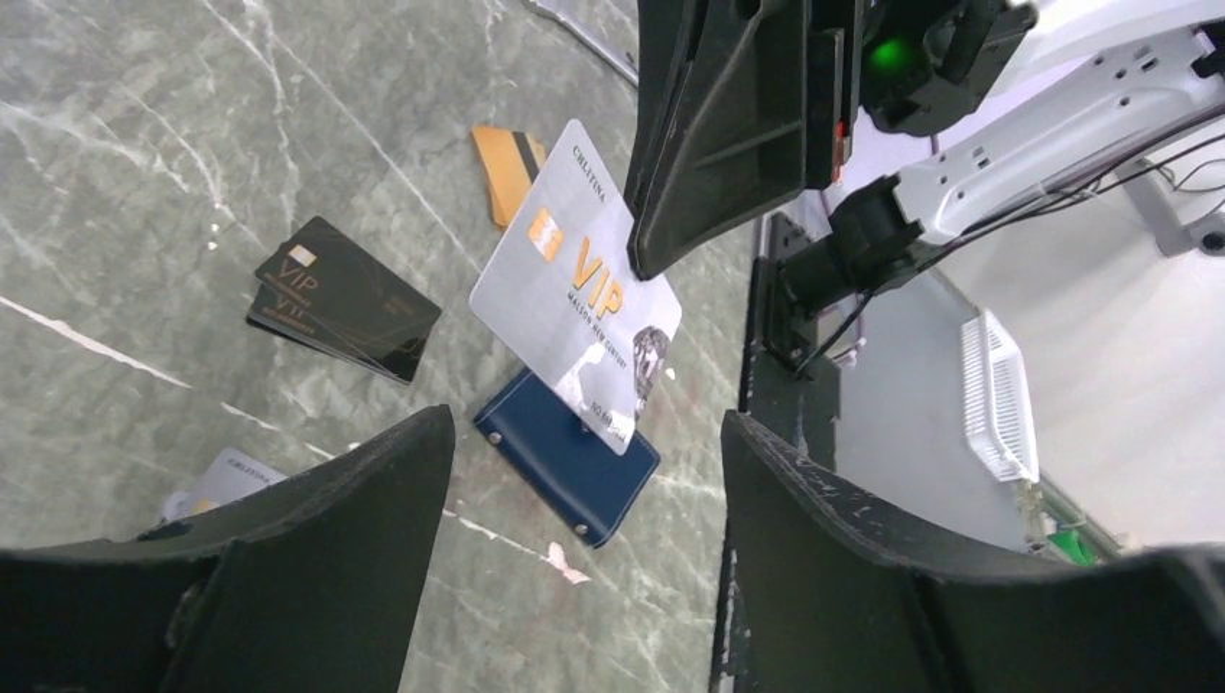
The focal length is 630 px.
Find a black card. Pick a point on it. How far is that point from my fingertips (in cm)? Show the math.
Where the fingertips would meet: at (585, 423), depth: about 14.9 cm
Black card: at (338, 302), depth: about 32.6 cm
Forward = object depth - fingertip depth = 32.6 - 14.9 = 17.7 cm
Right of the fingertips: about -13.7 cm
Down from the fingertips: about -4.3 cm
Distance = sqrt(forward^2 + right^2 + down^2) = sqrt(17.7^2 + (-13.7)^2 + (-4.3)^2) = 22.8 cm
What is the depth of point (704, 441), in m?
0.474
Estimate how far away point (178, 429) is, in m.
0.265
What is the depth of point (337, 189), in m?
0.360
